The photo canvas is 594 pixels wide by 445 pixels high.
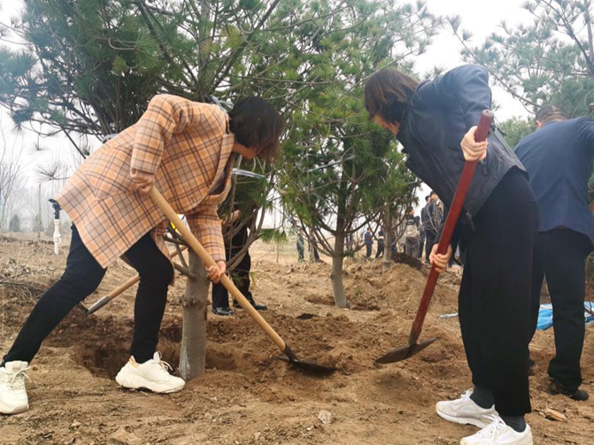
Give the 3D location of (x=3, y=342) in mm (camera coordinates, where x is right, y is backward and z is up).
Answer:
(-1733, -2898, -710)

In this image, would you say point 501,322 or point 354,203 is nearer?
point 501,322

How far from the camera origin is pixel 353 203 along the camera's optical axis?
5266 millimetres

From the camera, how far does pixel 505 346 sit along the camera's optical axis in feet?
6.10

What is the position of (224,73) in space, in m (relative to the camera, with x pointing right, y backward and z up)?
(-0.38, -2.60, 0.77)

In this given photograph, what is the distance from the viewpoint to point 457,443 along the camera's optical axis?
1.89 meters

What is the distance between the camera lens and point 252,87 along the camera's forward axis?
9.33ft

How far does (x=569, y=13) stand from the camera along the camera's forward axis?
13.6 feet

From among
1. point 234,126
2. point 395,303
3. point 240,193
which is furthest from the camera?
point 395,303

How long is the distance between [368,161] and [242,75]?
8.30 feet

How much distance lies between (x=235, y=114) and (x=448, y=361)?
2017 millimetres

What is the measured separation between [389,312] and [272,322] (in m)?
1.51

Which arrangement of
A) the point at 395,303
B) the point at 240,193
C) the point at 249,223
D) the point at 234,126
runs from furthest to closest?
the point at 395,303 > the point at 249,223 > the point at 240,193 > the point at 234,126

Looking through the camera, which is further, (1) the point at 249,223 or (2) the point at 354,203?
(2) the point at 354,203

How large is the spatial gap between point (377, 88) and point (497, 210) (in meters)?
0.67

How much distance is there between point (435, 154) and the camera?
200cm

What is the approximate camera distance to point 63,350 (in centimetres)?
288

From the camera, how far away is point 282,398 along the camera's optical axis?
2279mm

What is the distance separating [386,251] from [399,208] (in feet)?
4.05

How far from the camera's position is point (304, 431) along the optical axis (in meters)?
1.86

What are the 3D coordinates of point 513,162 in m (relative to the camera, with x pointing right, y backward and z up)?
(0.79, -1.90, 0.22)

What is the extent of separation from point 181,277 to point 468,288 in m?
5.32

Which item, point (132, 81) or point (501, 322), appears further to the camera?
point (132, 81)
